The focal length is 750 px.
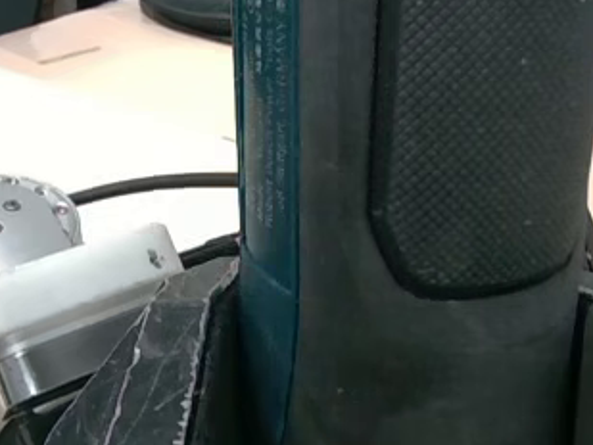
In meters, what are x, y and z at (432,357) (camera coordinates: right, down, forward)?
(0.013, 0.012, 0.070)

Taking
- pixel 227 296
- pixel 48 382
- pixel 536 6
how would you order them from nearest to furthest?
pixel 536 6, pixel 227 296, pixel 48 382

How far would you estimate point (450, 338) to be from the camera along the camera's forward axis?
70 mm

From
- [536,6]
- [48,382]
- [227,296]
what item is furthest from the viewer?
[48,382]

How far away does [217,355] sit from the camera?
0.073 m

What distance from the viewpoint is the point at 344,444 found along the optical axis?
7.5 cm

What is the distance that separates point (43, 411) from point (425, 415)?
3.87 inches

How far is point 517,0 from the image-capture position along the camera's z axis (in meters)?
0.061

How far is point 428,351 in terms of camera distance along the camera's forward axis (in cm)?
7.0

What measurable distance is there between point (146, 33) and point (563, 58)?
27.07 inches

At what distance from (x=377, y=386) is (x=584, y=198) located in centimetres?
2.7

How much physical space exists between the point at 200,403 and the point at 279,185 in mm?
20

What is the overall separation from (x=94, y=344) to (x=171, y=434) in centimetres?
9.3

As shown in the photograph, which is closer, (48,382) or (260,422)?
(260,422)

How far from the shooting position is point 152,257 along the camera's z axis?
0.157 meters

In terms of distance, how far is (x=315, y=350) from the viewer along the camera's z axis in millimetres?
72

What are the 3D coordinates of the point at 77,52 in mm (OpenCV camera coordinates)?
(-187, -147, 655)

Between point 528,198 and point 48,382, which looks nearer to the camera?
point 528,198

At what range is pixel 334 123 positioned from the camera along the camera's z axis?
64mm

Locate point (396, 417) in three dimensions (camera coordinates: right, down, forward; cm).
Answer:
(1.0, 1.9, 7.2)

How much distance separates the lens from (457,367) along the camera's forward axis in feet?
0.232

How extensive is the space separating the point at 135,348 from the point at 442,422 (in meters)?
0.030

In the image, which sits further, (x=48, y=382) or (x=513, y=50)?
(x=48, y=382)
